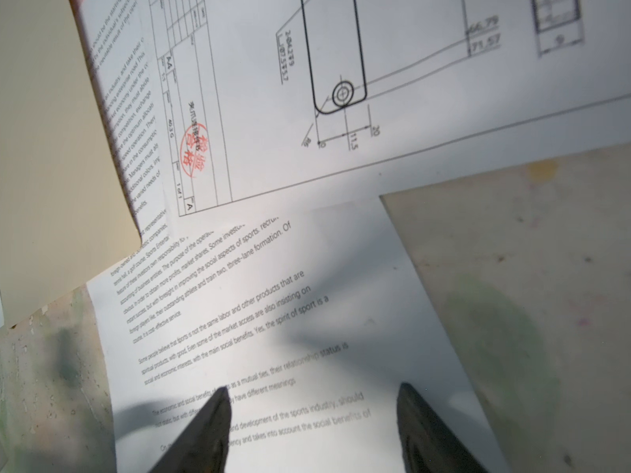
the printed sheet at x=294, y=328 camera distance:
4.4 in
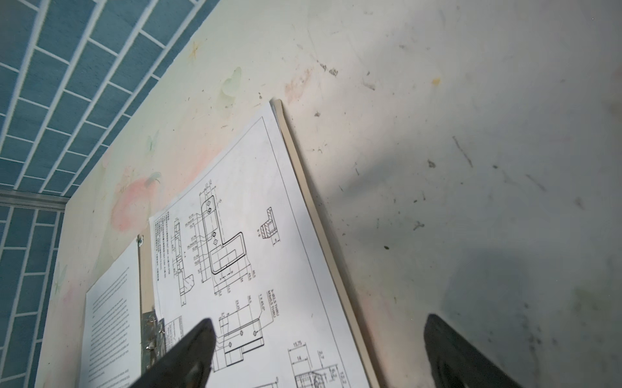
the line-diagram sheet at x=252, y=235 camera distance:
7.3 in
